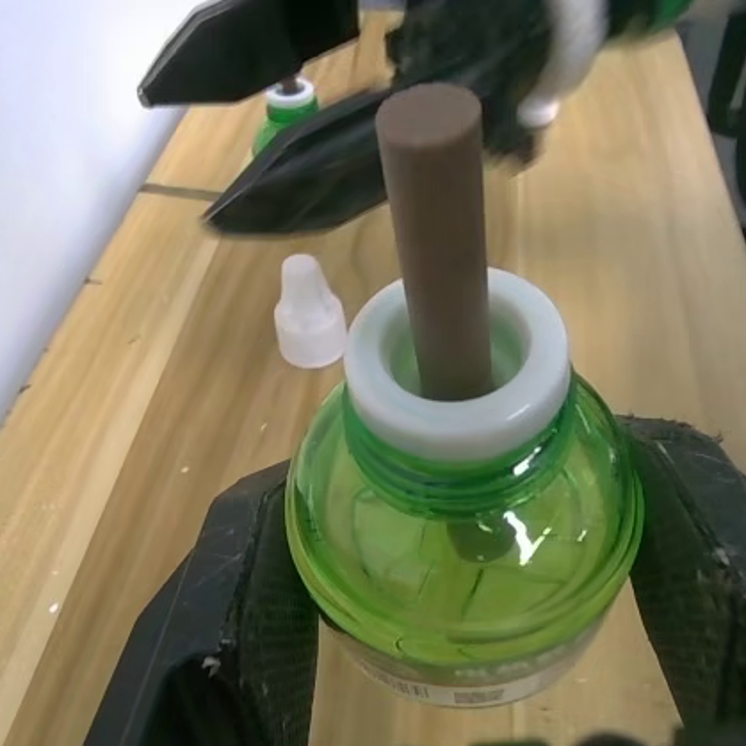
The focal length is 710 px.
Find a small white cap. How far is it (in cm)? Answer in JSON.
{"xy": [310, 312], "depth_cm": 28.3}
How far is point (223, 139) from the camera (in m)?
0.407
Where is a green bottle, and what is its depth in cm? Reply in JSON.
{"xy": [465, 533], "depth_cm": 7.5}
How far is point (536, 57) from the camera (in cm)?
16.8
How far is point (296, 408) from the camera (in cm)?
28.6
